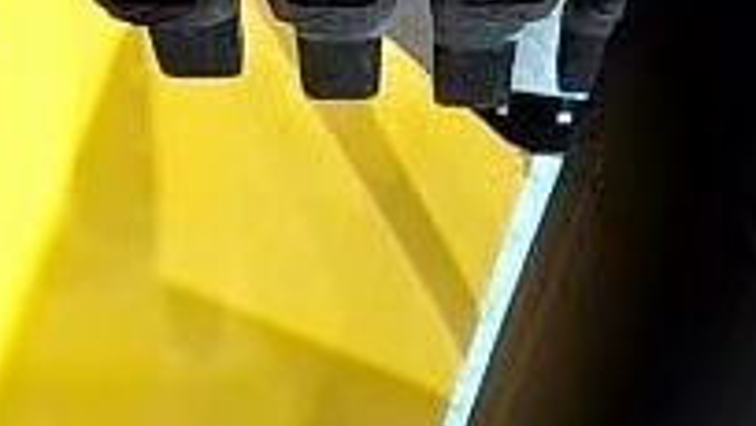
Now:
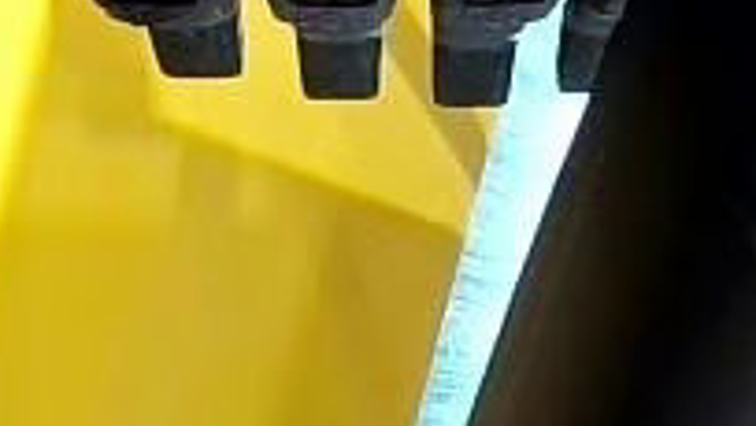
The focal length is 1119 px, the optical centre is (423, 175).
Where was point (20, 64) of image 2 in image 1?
[30, 228]
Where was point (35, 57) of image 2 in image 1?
[45, 221]
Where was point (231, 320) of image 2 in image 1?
out of view
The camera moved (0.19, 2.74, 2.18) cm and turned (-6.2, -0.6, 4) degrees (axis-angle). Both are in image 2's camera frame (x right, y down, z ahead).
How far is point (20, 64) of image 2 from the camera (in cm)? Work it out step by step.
In image 1: (30, 228)
Lens distortion: small
Without the rotation = (30, 228) rotated by (6.2, 0.6, -4) degrees = (44, 134)
Disparity in y = 134 - 64 = 70 px
Pixels from centre = 134 - 175 = -41 px
Depth = (focal length × move down - pixels from centre × move ahead) / disparity = (1119 × 2.74 - (-41) × 2.18) / 70 = (3066.06 - (-89.38)) / 70 = 3155.44 / 70 = 45.1 cm
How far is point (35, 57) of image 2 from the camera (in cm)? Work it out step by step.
In image 1: (45, 221)
Lens distortion: small
Without the rotation = (45, 221) rotated by (6.2, 0.6, -4) degrees = (58, 126)
Disparity in y = 126 - 57 = 69 px
Pixels from centre = 126 - 175 = -49 px
Depth = (focal length × move down - pixels from centre × move ahead) / disparity = (1119 × 2.74 - (-49) × 2.18) / 69 = (3066.06 - (-106.82)) / 69 = 3172.88 / 69 = 46.0 cm
